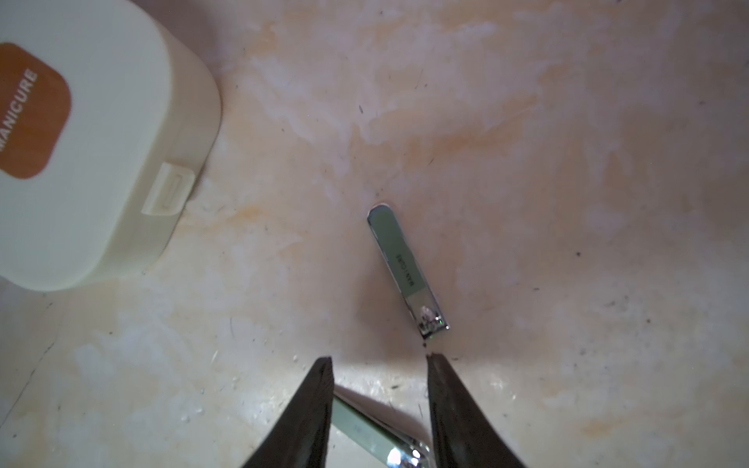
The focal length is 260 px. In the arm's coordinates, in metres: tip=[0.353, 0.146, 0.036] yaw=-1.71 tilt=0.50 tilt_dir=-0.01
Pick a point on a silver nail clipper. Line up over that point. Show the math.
Silver nail clipper: pixel (372, 440)
Spot straight below the gripper: (380, 350)
Offset right in the image ≈ -0.004 m
Offset up in the image ≈ -0.039 m
Image right, in the arm's axes = (cos(yaw), sin(yaw)) = (cos(-1.71), sin(-1.71)) = (-0.139, -0.990)
Image up, in the arm's axes = (-sin(yaw), cos(yaw)) = (0.990, -0.139)
Move = offset right × image right + offset up × image up = -0.004 × (-0.139, -0.990) + (-0.039) × (0.990, -0.139) = (-0.038, 0.009) m
New position = tip + move = (0.353, 0.146) + (-0.038, 0.009) = (0.315, 0.155) m
Length of the move = √((-0.038)² + 0.009²) = 0.039 m
Lined up to begin with (within 0.02 m)? 0.039 ≥ 0.02, so no
